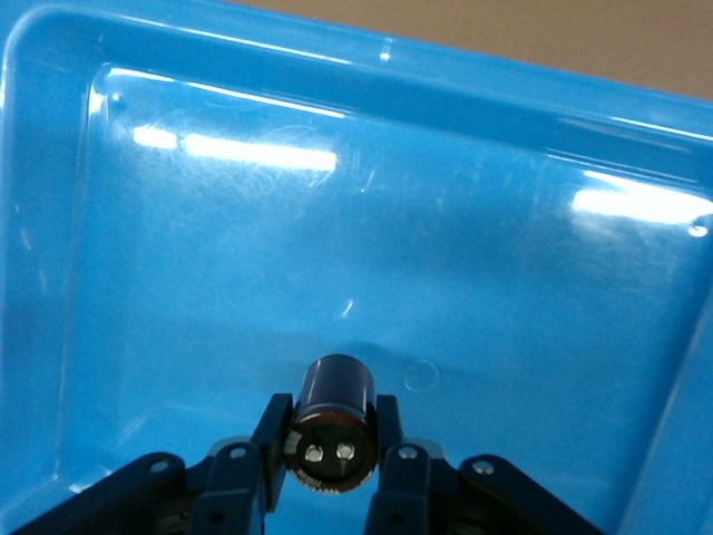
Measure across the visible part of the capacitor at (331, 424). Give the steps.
Real size ~ 2.6 cm
Opposite edges: (291, 424), (374, 424)
Apparent size = 374 - 291 = 83 px
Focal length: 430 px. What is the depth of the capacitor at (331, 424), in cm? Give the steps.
Distance = focal length * real size / apparent size = 430 * 2.6 / 83 = 13.5 cm
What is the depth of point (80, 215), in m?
0.198
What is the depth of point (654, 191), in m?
0.181
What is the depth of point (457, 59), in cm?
15.0
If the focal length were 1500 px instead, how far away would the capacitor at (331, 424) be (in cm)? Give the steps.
Distance = focal length * real size / apparent size = 1500 * 2.6 / 83 = 47.0 cm
